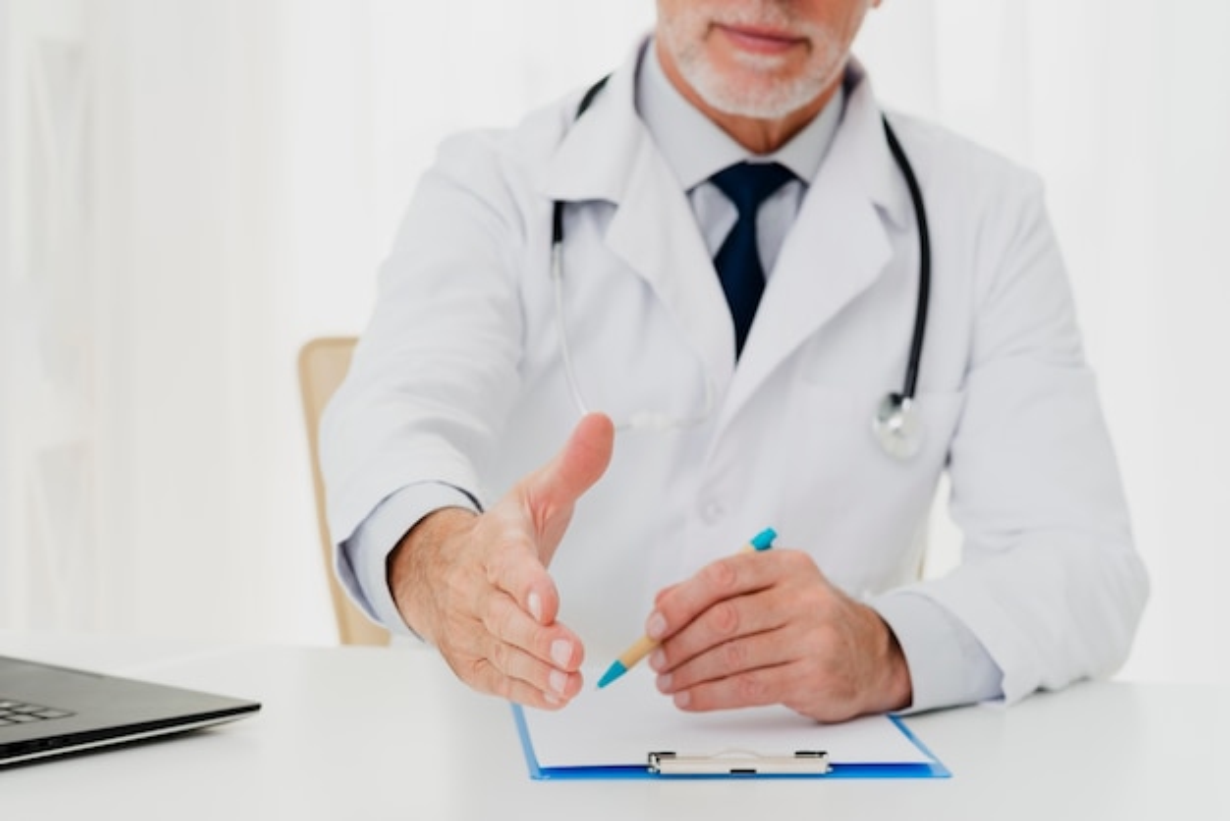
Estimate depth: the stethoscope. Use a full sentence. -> The photo places the stethoscope at a depth of 6.3 ft.
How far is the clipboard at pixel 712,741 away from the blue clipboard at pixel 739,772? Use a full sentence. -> A straight line from the clipboard at pixel 712,741 to the blue clipboard at pixel 739,772 would be 0.2 ft long.
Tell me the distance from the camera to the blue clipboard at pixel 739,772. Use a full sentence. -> The range from the camera to the blue clipboard at pixel 739,772 is 4.6 ft.
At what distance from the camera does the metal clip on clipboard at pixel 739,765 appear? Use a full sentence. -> Seen from the camera, the metal clip on clipboard at pixel 739,765 lies at a depth of 4.5 ft.
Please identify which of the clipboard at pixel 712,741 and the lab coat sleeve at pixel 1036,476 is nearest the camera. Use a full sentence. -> Between the clipboard at pixel 712,741 and the lab coat sleeve at pixel 1036,476, the one that comes first in depth is the clipboard.
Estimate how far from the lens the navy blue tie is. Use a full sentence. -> The z-distance from the camera to the navy blue tie is 6.4 ft.
